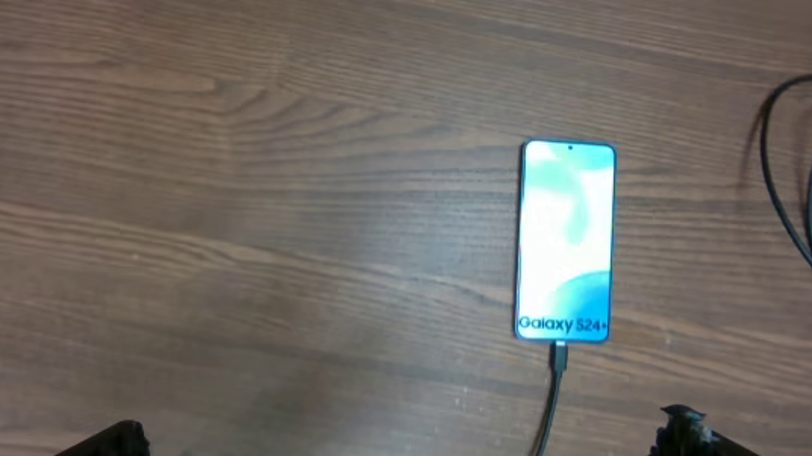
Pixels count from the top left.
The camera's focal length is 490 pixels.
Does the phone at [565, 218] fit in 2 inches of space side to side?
No.
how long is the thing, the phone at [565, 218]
6.1 inches.
